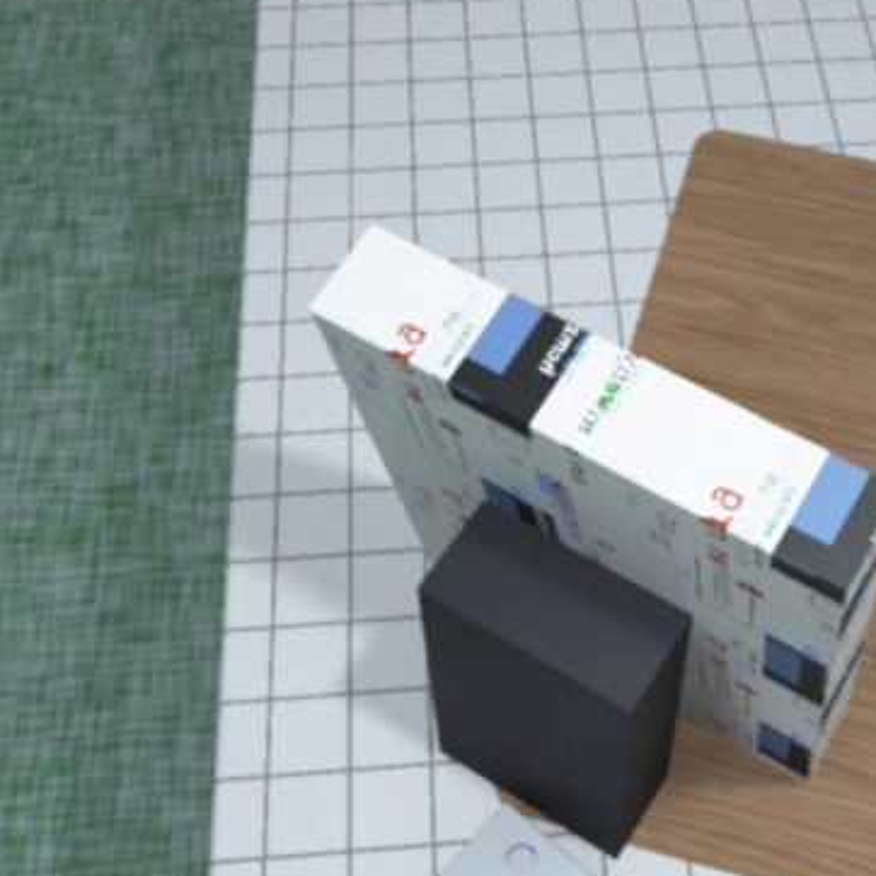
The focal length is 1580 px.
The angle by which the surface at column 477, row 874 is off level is 0°.
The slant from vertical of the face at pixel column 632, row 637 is 90°.
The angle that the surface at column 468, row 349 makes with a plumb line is 80°.
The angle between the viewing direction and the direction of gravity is 33°.
